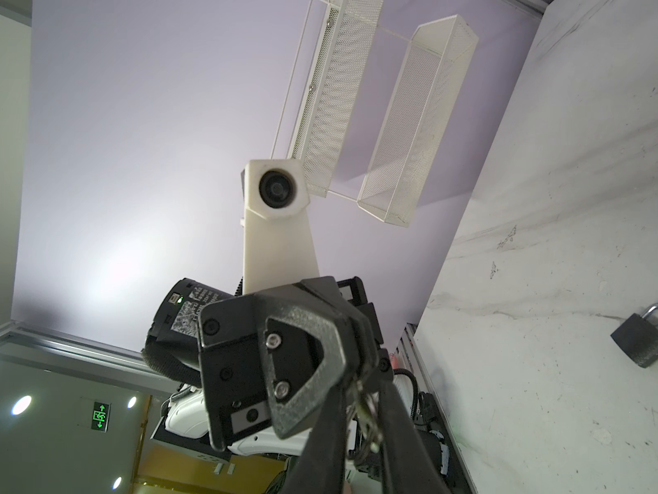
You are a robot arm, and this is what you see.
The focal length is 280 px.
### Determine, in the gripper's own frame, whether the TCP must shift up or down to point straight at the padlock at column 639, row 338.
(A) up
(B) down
B

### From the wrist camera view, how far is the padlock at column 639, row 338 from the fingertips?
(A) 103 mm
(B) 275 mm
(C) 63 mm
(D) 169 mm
B

